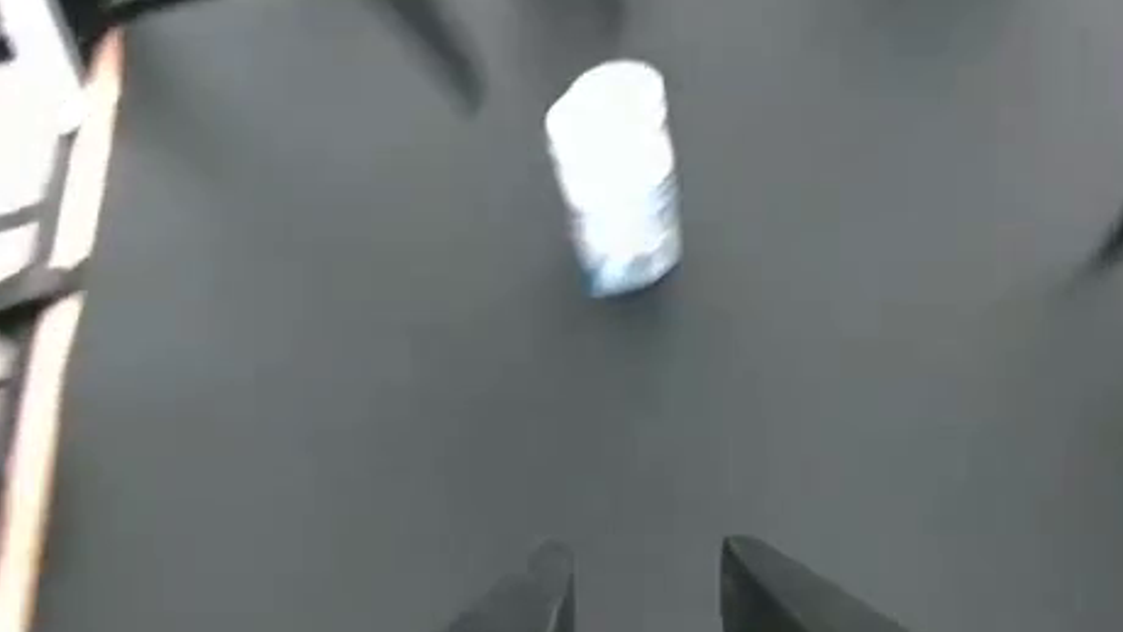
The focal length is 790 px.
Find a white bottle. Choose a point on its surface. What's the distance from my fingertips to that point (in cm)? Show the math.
Where the fingertips would meet: pixel (647, 565), depth ≈ 10.9 cm
White bottle: pixel (606, 132), depth ≈ 31.3 cm
Ahead = object depth − fingertip depth = 31.3 − 10.9 = 20.4 cm
Right of the fingertips ≈ 0.4 cm
Down from the fingertips ≈ -13.7 cm
Straight-line distance = √(ahead² + right² + down²) = √(20.4² + 0.4² + (-13.7)²) = 24.6 cm
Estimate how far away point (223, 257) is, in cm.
43.5
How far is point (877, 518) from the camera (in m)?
0.299
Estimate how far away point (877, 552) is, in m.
0.292
